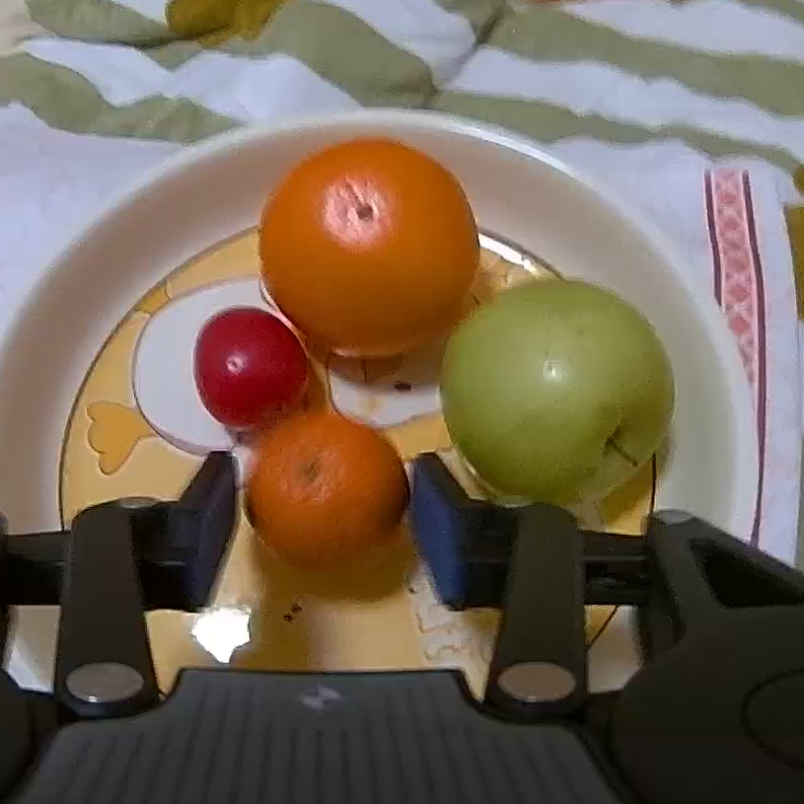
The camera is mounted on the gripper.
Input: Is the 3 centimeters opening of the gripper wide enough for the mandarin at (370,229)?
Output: Nope
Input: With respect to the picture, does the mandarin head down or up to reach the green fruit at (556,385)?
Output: down
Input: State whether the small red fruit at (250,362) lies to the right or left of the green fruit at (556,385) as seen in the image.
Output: left
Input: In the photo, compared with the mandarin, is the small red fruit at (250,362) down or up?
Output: down
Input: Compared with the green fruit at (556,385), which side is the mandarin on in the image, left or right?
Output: left
